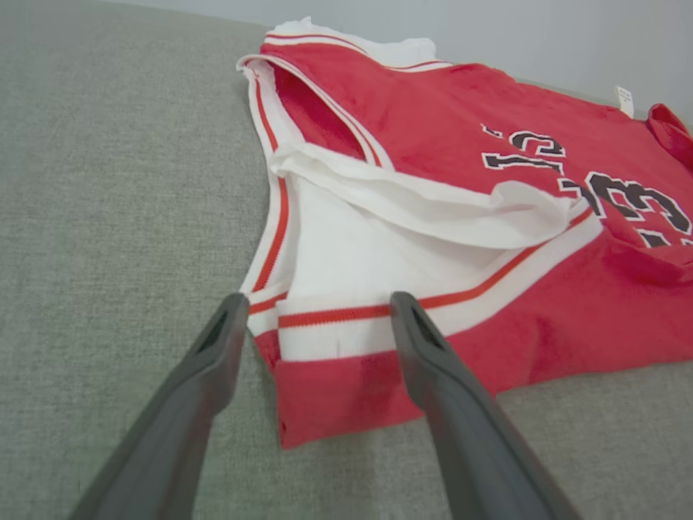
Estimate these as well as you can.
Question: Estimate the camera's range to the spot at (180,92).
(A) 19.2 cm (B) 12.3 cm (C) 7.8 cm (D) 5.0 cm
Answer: (A) 19.2 cm

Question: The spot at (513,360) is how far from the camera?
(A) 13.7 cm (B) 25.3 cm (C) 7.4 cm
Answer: (A) 13.7 cm

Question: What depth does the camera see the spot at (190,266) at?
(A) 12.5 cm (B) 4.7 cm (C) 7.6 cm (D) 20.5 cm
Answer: (A) 12.5 cm

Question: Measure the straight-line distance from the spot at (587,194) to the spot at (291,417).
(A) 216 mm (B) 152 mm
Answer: (A) 216 mm

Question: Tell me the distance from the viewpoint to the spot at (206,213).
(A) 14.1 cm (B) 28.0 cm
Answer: (A) 14.1 cm

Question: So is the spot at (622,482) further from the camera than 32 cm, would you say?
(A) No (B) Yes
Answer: (A) No

